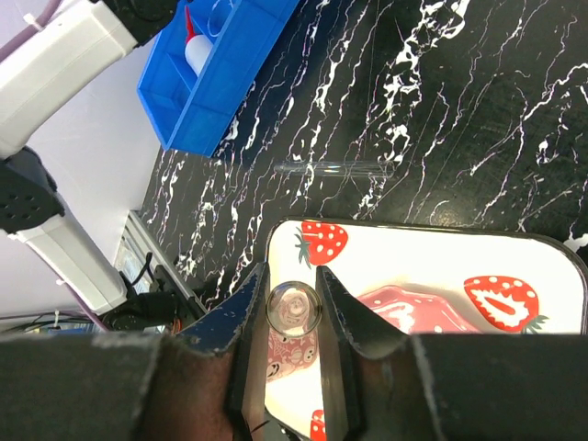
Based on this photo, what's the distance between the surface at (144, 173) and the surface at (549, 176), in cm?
78.4cm
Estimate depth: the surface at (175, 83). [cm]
67.8cm
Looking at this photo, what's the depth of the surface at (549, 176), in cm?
29.1cm
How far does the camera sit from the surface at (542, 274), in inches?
11.1in
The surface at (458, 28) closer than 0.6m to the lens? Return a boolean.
true
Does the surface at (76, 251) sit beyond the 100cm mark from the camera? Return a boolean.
false
